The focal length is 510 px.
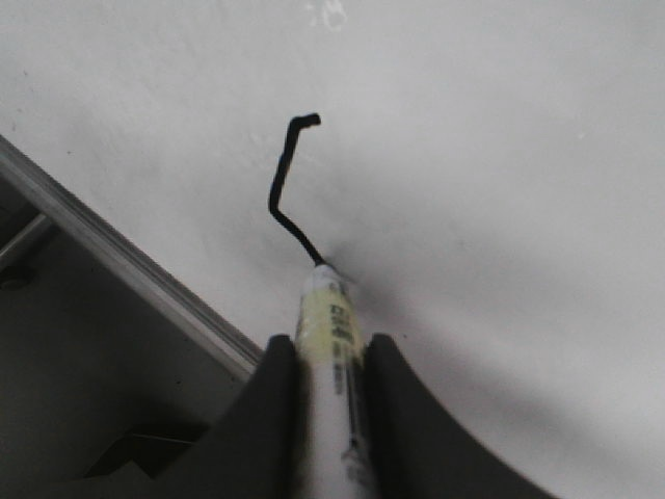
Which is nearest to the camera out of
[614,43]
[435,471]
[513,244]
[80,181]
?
[435,471]

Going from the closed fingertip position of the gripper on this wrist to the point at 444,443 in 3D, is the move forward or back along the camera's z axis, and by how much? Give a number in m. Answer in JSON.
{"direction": "back", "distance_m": 0.044}

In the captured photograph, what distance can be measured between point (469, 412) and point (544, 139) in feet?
0.307

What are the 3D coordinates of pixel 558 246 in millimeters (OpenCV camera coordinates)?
(62, 2, 143)

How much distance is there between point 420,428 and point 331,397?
0.080 feet

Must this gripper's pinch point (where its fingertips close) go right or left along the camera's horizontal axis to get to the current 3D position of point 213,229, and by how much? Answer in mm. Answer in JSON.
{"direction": "left", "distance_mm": 51}

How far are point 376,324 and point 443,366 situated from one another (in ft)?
0.087

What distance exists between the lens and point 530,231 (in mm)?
145

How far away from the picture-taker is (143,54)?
19.6 cm

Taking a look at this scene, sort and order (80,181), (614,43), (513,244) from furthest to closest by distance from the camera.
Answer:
(80,181)
(513,244)
(614,43)

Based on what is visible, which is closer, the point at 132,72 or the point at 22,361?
the point at 132,72

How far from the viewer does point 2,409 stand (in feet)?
3.623

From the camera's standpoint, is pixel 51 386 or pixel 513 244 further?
pixel 51 386

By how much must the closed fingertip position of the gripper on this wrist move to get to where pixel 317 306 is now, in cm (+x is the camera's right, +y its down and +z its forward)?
(-0.6, -1.4, 2.0)

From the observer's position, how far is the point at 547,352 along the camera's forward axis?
6.06 inches

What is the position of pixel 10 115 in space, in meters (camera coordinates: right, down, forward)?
(-0.159, -0.060, 0.250)

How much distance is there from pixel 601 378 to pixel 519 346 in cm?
2.3

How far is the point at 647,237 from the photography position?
0.131m

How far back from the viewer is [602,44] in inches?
4.87

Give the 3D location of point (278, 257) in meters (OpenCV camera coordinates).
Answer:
(-0.022, 0.007, 0.194)

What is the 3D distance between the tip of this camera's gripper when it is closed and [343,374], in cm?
1.2

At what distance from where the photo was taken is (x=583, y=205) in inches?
5.37

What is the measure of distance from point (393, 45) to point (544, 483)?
14.7cm

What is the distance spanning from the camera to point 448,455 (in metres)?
0.071

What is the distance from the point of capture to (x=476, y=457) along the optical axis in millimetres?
70

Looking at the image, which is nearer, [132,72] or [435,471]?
[435,471]

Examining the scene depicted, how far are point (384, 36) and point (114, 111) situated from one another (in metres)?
0.125
